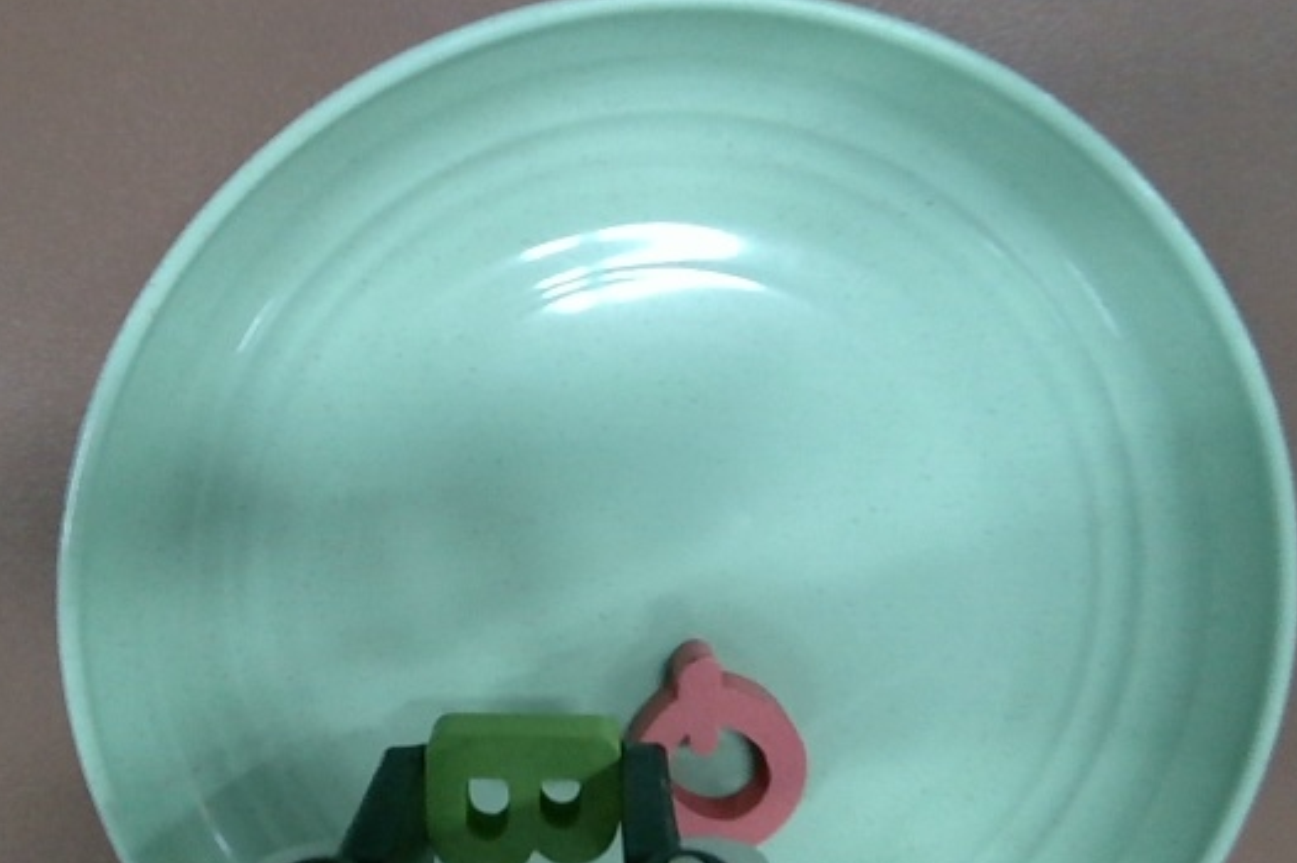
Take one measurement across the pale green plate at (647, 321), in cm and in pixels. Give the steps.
Real size ≈ 18.7 cm
Opposite edges: (94, 403), (1294, 543)
Size in pixels = √((1294 - 94)² + (543 - 403)²) = 1208 px
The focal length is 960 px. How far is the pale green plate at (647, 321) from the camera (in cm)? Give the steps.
Depth = focal length · real size / size in pixels = 960 · 18.7 / 1208 = 14.9 cm
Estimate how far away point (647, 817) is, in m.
0.133
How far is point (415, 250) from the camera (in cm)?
16.0
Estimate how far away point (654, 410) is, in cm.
16.7
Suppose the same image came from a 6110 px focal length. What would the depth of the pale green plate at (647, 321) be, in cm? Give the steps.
Depth = focal length · real size / size in pixels = 6110 · 18.7 / 1208 = 94.6 cm
